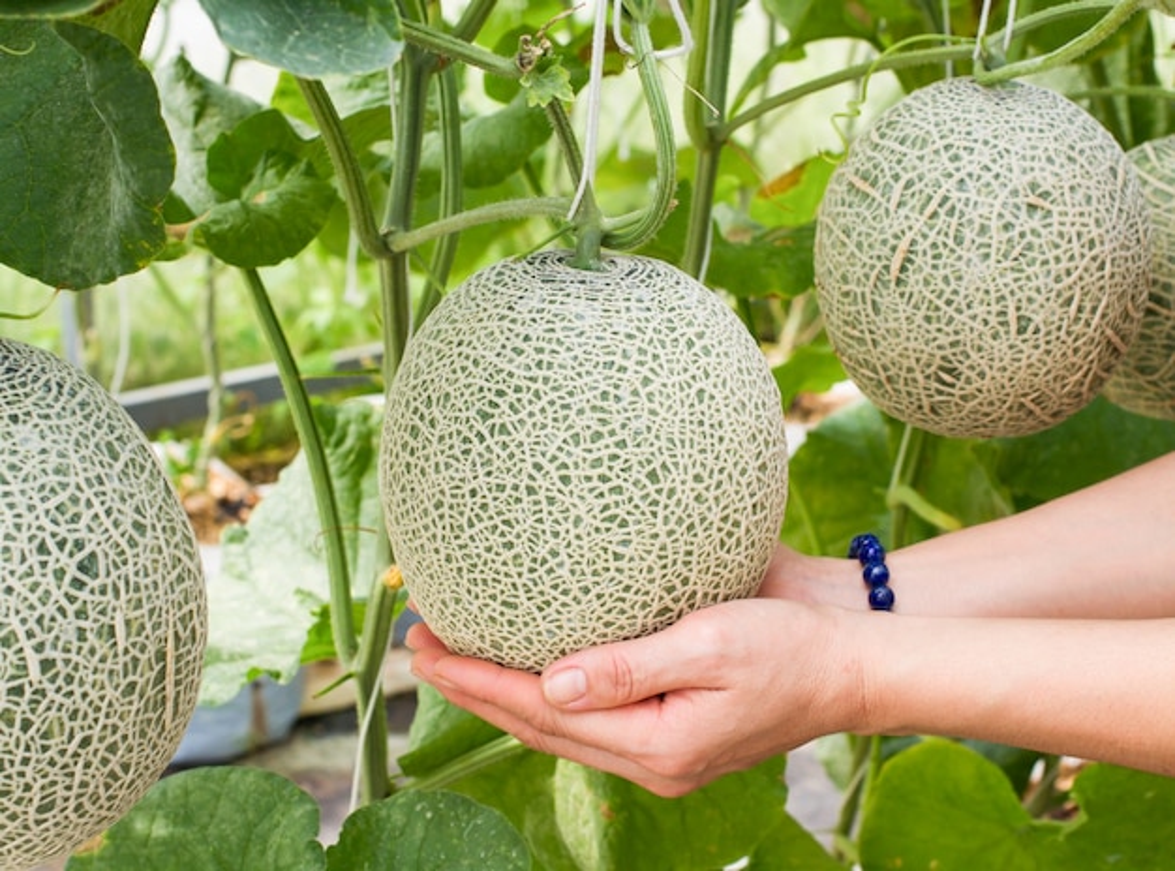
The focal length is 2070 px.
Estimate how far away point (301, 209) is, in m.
0.849
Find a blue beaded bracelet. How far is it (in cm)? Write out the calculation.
Location: (873, 569)
Endpoints: (862, 535), (886, 609)
Size in the image = sqrt((886 - 862)^2 + (609 - 535)^2) = 78 px
Physical size: about 3.3 cm
Depth = focal length * physical size / size in the image = 2070 * 3.3 / 78 = 87.6 cm
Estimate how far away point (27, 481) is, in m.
0.650
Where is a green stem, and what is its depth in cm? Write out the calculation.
Location: (316, 472)
Endpoints: (252, 269), (353, 656)
Size in the image = sqrt((353 - 252)^2 + (656 - 269)^2) = 400 px
Physical size: about 17.0 cm
Depth = focal length * physical size / size in the image = 2070 * 17.0 / 400 = 88.0 cm
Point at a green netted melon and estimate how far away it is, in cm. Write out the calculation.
Location: (580, 458)
Endpoints: (412, 597), (738, 323)
Size in the image = sqrt((738 - 412)^2 + (597 - 323)^2) = 426 px
Physical size: about 14.7 cm
Depth = focal length * physical size / size in the image = 2070 * 14.7 / 426 = 71.4 cm
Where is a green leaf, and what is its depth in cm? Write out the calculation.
Location: (291, 560)
Endpoints: (209, 702), (374, 410)
Size in the image = sqrt((374 - 209)^2 + (702 - 410)^2) = 335 px
Physical size: about 17.9 cm
Depth = focal length * physical size / size in the image = 2070 * 17.9 / 335 = 110.6 cm
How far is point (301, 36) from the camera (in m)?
0.614
